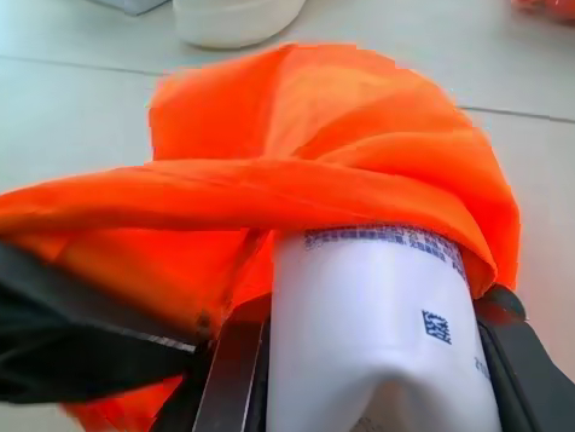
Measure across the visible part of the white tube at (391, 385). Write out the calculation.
Real span ≈ 2.9 cm
Opposite edges: (269, 379), (492, 391)
Apparent span = √((492 − 269)² + (391 − 379)²) = 223 px
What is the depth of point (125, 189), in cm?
7.4
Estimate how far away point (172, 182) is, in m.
0.07
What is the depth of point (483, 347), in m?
0.07
